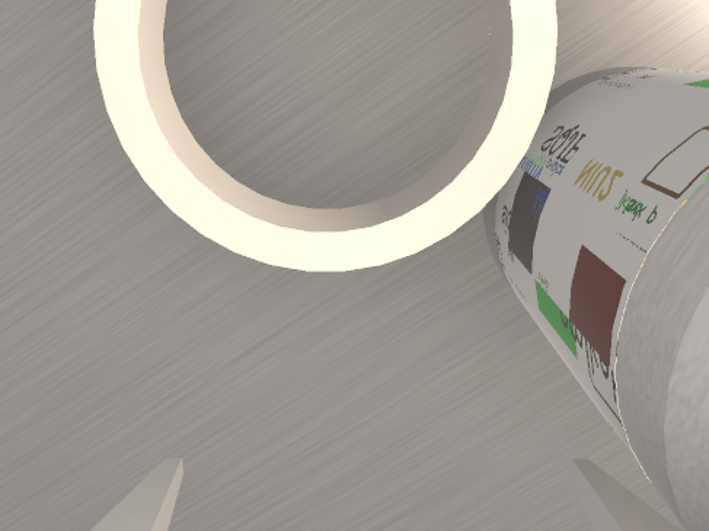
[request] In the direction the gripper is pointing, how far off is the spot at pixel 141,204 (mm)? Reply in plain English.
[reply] Along the gripper's pointing direction, the spot at pixel 141,204 lies ahead of the fingertips by 49 millimetres.
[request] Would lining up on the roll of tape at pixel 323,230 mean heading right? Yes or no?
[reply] No.
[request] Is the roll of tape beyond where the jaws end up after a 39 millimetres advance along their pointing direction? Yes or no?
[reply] No.
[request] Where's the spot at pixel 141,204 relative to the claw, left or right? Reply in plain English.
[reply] The spot at pixel 141,204 is positioned to the gripper's left.
